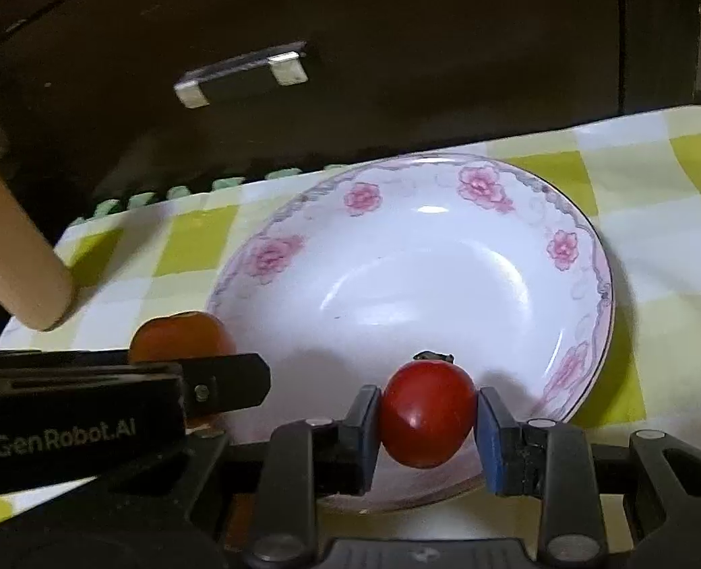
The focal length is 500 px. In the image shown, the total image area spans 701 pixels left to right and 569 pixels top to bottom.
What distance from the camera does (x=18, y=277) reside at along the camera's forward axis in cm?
29.4

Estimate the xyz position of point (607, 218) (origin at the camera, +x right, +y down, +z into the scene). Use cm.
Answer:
(12.9, -3.4, 22.9)

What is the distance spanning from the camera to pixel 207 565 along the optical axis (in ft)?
0.176

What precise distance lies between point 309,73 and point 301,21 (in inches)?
1.28

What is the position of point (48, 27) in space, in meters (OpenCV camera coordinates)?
(-0.233, -0.187, 0.290)

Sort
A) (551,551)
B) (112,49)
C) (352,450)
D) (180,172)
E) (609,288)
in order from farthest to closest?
(180,172) → (112,49) → (609,288) → (352,450) → (551,551)

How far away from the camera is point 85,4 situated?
273 millimetres

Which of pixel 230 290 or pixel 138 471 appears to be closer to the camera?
pixel 138 471

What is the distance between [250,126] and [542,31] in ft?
0.654

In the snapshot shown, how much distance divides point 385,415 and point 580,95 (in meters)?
0.233

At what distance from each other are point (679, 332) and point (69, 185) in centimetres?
48.1

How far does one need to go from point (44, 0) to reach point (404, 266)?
1.052ft

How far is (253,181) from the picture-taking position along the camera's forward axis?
368 millimetres

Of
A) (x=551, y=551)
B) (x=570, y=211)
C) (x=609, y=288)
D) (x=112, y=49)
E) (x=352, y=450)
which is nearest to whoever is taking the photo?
(x=551, y=551)

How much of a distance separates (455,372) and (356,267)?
5.19 inches

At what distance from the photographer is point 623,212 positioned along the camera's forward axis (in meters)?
0.227

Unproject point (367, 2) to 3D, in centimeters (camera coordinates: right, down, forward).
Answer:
(0.5, -15.7, 25.0)

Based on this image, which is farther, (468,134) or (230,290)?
(468,134)

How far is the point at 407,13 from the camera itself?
250 millimetres

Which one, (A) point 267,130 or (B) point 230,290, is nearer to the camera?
(B) point 230,290

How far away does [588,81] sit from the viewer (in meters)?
0.253

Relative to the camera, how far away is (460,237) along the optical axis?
9.79 inches

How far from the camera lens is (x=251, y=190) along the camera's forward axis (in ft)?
1.140
